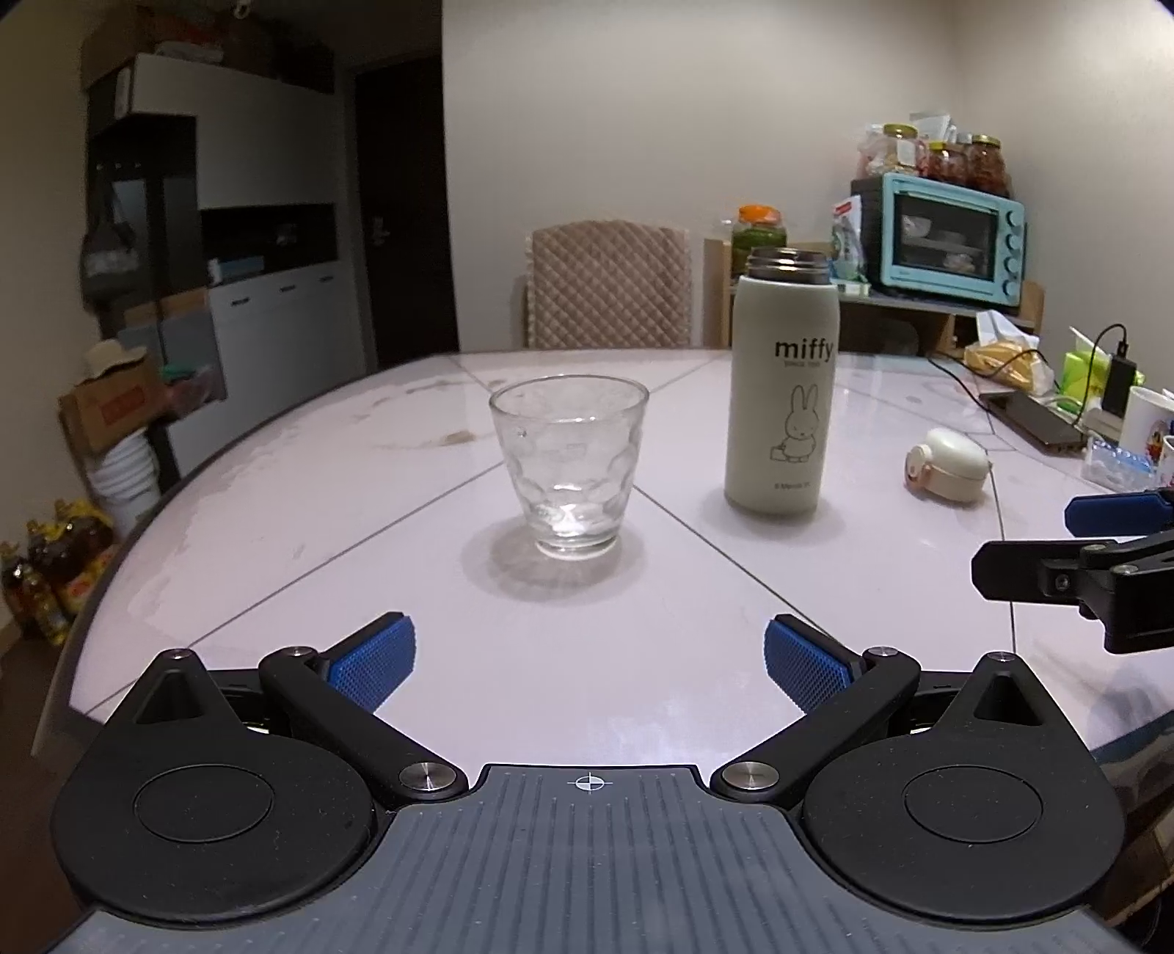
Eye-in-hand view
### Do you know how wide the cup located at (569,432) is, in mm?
The true width of the cup located at (569,432) is 69 millimeters.

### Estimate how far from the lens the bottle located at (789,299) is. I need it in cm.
The camera sees the bottle located at (789,299) at a depth of 28.1 centimeters.

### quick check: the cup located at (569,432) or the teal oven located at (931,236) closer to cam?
Of the cup located at (569,432) and the teal oven located at (931,236), the camera is closer to the cup.

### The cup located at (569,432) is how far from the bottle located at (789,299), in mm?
The direct distance between the bottle located at (789,299) and the cup located at (569,432) works out to 146 millimeters.

